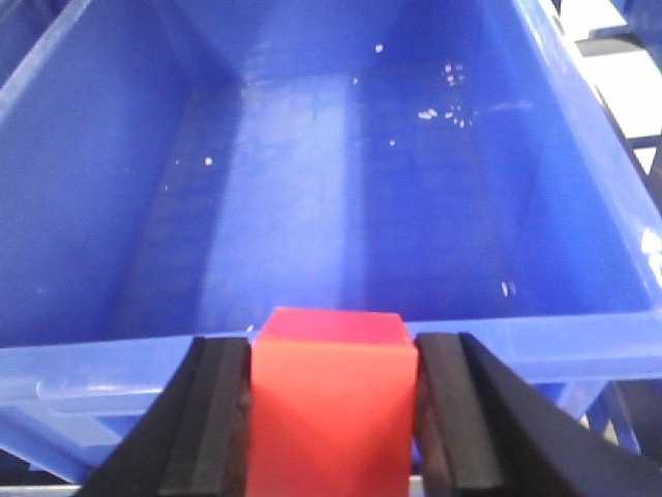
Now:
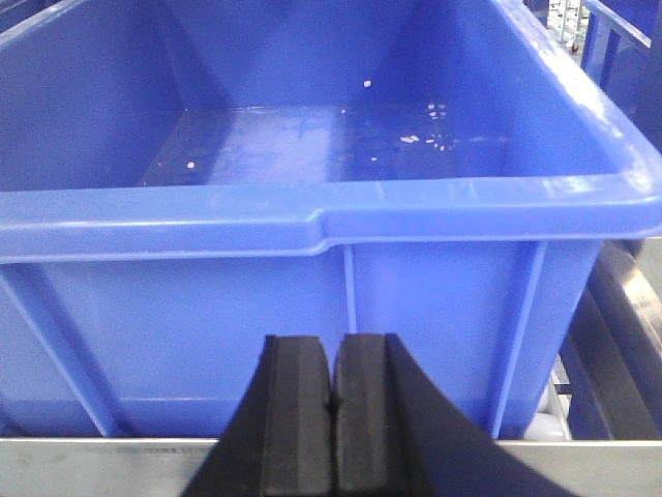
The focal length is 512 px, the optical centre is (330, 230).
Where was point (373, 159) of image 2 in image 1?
[392, 144]
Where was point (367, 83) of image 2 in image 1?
[379, 48]
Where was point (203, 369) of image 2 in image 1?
hidden
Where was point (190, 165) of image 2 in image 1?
[208, 161]
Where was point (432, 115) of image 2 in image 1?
[450, 80]
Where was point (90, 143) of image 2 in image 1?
[110, 168]
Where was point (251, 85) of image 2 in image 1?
[258, 59]
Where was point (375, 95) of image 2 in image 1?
[388, 58]
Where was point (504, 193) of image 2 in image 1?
[541, 342]
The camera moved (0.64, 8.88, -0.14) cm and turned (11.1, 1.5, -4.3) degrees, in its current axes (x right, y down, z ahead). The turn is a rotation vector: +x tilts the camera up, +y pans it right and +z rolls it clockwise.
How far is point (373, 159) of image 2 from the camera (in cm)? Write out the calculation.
Match in image 1: (392, 144)
Lens distortion: small
With the camera's turn undone = (392, 144) rotated by (-11.1, -1.5, 4.3) degrees = (380, 248)
Disparity in y = 248 − 159 = 89 px
Pixels from centre = 248 − 230 = 18 px
Depth = (focal length × move down − pixels from centre × move ahead) / disparity = (512 × 8.88 − 18 × (-0.14)) / 89 = (4546.56 − (-2.52)) / 89 = 4549.08 / 89 = 51.1 cm
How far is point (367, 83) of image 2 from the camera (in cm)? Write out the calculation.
Match in image 1: (379, 48)
Lens distortion: small
With the camera's turn undone = (379, 48) rotated by (-11.1, -1.5, 4.3) degrees = (373, 157)
Disparity in y = 157 − 83 = 74 px
Pixels from centre = 157 − 230 = -73 px
Depth = (focal length × move down − pixels from centre × move ahead) / disparity = (512 × 8.88 − (-73) × (-0.14)) / 74 = (4546.56 − 10.22) / 74 = 4536.34 / 74 = 61.3 cm
